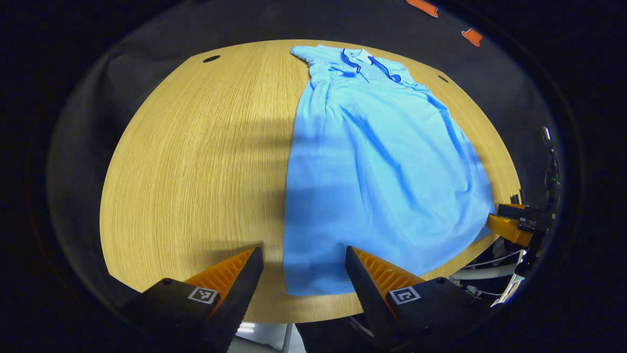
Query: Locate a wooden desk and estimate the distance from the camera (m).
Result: (x=187, y=163), 0.175 m
